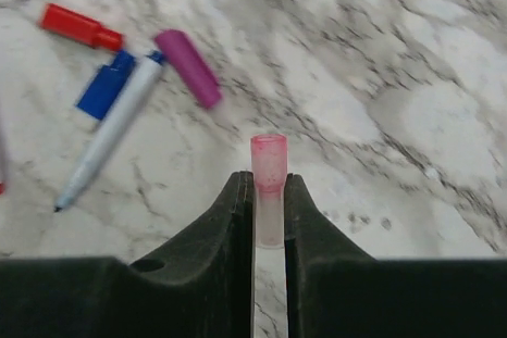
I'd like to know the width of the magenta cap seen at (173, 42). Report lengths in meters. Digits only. 0.013
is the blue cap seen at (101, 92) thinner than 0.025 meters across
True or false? True.
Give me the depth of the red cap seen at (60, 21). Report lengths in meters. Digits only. 0.187
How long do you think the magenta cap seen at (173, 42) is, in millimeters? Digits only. 41
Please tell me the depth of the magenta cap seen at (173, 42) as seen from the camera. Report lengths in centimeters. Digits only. 19.9
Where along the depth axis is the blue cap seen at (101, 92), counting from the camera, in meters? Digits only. 0.192
